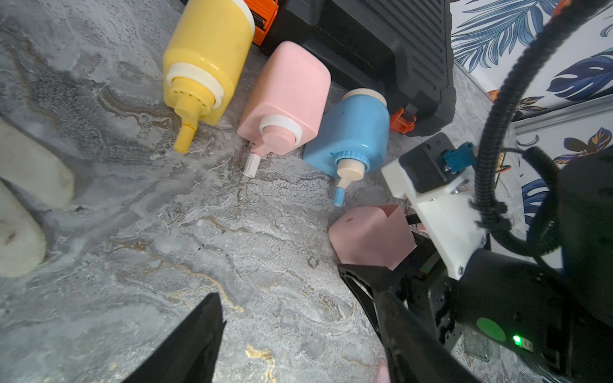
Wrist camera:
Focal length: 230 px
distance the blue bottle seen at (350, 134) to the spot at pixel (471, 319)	0.16m
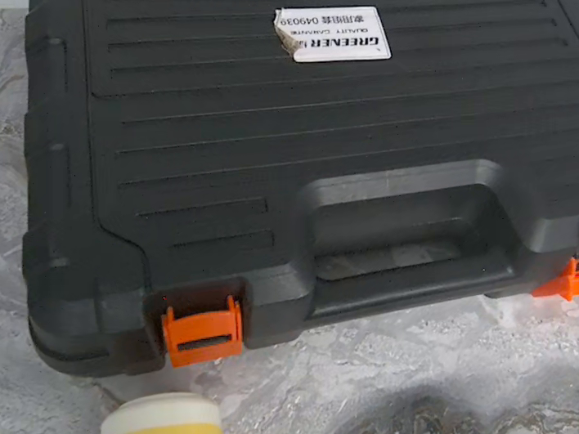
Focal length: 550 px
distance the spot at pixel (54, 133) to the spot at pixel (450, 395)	0.25m
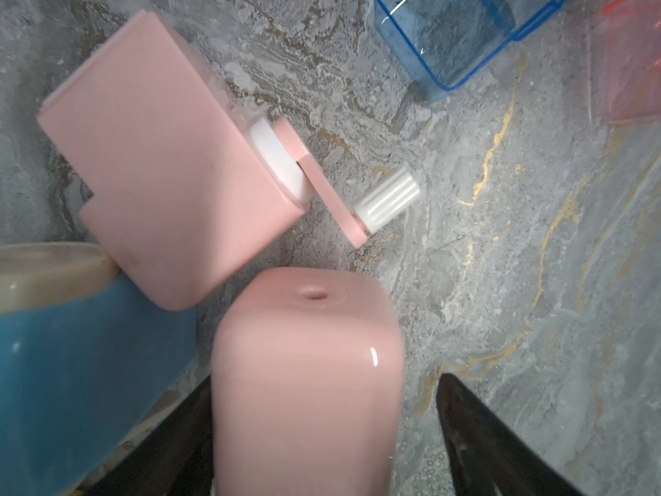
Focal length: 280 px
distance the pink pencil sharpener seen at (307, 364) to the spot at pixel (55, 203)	0.17m
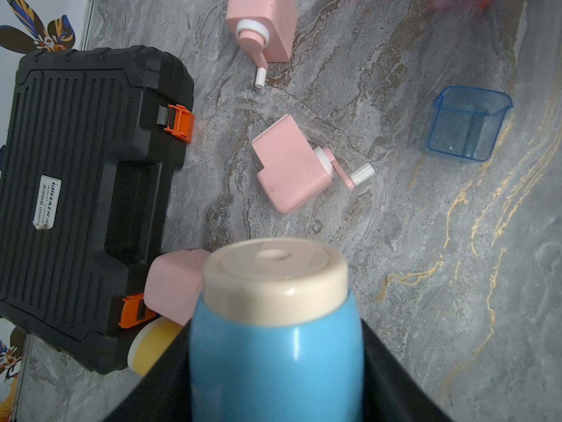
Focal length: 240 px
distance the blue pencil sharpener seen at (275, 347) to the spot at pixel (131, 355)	0.26m
